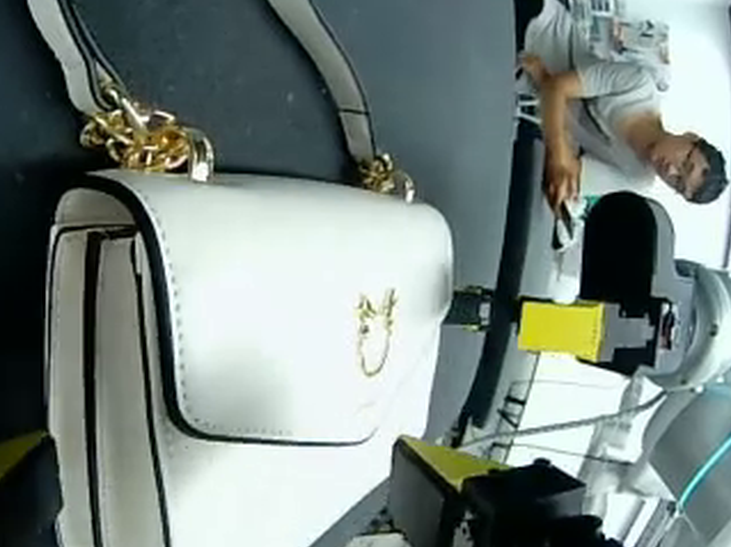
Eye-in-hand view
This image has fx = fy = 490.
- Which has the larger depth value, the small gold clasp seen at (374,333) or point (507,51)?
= point (507,51)
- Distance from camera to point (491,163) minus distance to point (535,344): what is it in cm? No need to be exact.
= 35
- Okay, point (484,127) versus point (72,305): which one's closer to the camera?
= point (72,305)
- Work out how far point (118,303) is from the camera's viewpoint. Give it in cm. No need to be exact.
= 10
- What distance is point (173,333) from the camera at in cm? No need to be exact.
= 9
